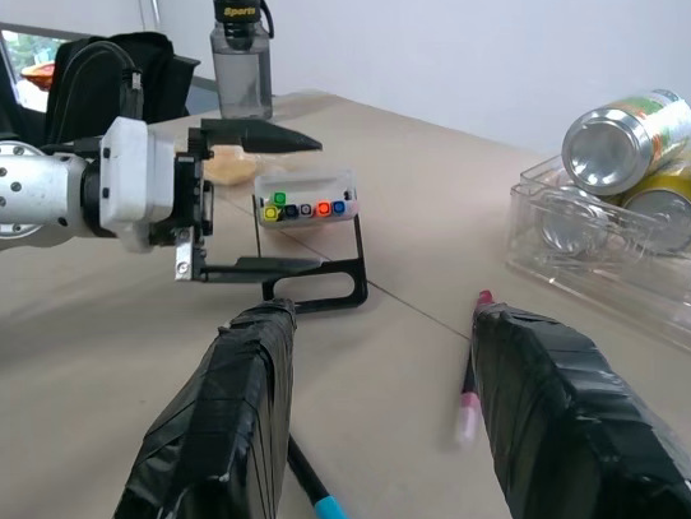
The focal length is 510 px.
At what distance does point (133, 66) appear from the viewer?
28.0 cm

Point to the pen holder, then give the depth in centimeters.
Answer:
(305, 212), 37.1 centimeters

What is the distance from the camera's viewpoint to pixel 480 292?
0.40 meters

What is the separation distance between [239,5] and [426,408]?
0.66 metres

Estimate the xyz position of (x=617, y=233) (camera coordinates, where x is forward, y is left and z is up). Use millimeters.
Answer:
(374, -201, 19)

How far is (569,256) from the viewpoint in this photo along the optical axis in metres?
0.41

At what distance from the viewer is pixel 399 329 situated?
1.191 feet

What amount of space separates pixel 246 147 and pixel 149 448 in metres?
0.29

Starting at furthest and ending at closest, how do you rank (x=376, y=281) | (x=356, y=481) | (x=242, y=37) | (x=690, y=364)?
(x=242, y=37), (x=376, y=281), (x=690, y=364), (x=356, y=481)

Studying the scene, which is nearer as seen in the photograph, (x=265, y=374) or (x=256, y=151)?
(x=265, y=374)

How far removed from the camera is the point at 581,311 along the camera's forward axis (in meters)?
0.38

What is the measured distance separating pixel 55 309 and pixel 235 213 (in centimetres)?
20.2

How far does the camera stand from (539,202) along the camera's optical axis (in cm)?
39.8

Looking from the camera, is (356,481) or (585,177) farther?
(585,177)

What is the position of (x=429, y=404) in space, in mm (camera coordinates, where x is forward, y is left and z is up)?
(302, -51, -88)

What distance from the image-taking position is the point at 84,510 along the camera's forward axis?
23.9 centimetres

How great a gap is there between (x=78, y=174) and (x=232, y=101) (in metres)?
0.49

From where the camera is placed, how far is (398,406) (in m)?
0.30
